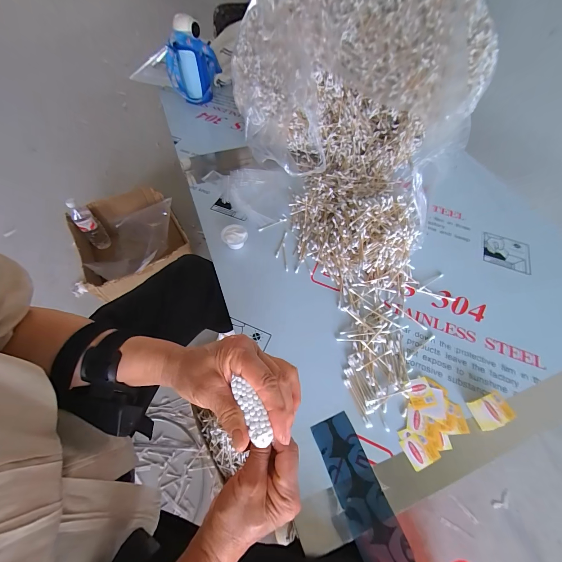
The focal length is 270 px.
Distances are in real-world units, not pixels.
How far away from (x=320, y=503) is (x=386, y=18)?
0.862 m

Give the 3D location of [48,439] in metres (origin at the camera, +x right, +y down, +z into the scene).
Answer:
(-0.182, 0.123, 0.212)

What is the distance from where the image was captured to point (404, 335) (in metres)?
0.492

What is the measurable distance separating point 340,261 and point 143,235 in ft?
2.775

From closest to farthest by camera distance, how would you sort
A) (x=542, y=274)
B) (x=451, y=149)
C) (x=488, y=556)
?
(x=451, y=149), (x=542, y=274), (x=488, y=556)

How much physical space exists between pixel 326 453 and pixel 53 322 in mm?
382

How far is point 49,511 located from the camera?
0.191 meters

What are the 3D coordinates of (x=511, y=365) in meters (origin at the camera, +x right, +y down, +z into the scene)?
(0.388, 0.144, 0.470)

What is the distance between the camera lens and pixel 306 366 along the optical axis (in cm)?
46.7

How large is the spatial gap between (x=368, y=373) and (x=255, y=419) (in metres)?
0.283

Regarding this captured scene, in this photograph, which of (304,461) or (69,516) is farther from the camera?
(304,461)

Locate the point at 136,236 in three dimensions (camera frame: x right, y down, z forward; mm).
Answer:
(-573, -174, 1072)

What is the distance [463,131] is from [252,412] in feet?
1.859

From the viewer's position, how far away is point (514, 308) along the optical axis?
0.533 metres

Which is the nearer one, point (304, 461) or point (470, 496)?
point (304, 461)

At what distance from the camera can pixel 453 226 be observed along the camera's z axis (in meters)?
0.637

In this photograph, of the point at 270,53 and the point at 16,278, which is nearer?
the point at 16,278

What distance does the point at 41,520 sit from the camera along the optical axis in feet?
0.603

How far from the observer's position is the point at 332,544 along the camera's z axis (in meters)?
0.345

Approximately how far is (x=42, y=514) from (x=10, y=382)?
9.3 cm

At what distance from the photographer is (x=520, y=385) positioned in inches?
17.88

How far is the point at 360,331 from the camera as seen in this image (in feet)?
1.592

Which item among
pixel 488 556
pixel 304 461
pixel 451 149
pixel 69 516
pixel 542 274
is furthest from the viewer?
pixel 488 556
